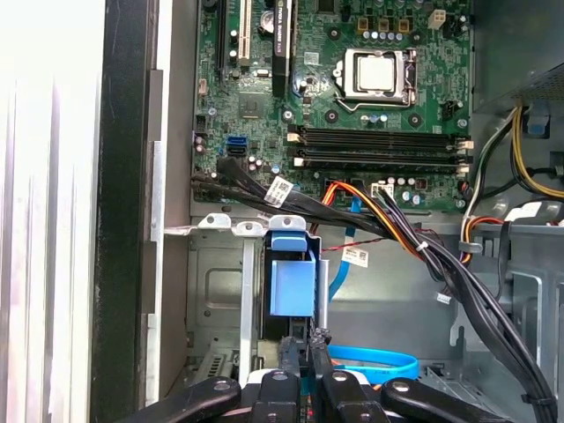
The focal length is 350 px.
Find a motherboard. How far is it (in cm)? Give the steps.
Pixel: (322, 92)
Endpoints: (196, 105), (470, 105)
Size in pixels = 470 - 196 = 274 px
Real size ≈ 24.4 cm
Depth = focal length * real size / size in pixels = 350 * 24.4 / 274 = 31.2 cm
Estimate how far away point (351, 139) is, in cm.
29.9
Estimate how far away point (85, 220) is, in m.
0.32
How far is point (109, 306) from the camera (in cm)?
14.5
